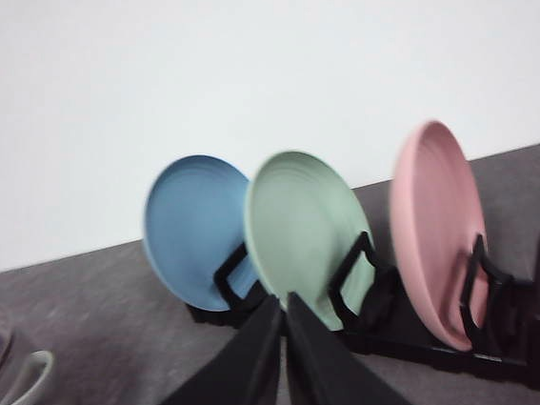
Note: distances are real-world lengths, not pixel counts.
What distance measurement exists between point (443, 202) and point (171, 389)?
351mm

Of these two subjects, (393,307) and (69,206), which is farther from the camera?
(69,206)

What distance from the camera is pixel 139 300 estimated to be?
2.193 feet

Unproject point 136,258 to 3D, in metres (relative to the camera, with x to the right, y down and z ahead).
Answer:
(-0.245, 0.104, 0.802)

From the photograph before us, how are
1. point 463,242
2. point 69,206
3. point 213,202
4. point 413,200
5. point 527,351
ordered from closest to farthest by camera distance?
point 413,200
point 527,351
point 463,242
point 213,202
point 69,206

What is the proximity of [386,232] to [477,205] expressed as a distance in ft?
0.586

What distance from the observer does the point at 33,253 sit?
0.936 m

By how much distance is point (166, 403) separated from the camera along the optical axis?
7.3 cm

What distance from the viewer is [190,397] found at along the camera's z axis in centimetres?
7.4

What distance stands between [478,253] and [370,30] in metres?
0.405

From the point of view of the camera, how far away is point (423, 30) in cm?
64.8

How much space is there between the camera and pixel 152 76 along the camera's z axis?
741mm

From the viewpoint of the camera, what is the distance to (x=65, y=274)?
83.8cm

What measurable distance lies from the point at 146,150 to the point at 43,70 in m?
0.217

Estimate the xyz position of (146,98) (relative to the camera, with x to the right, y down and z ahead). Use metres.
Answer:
(-0.215, -0.181, 0.759)

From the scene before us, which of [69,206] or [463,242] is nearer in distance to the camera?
[463,242]

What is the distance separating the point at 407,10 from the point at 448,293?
445 millimetres

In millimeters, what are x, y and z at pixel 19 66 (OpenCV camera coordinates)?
(-437, -238, 770)

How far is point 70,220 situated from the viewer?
0.889 meters

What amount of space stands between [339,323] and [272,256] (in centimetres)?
10.1

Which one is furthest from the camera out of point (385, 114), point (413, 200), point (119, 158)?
point (119, 158)

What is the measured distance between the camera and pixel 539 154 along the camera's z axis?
66.9 cm

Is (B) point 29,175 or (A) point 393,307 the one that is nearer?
(A) point 393,307
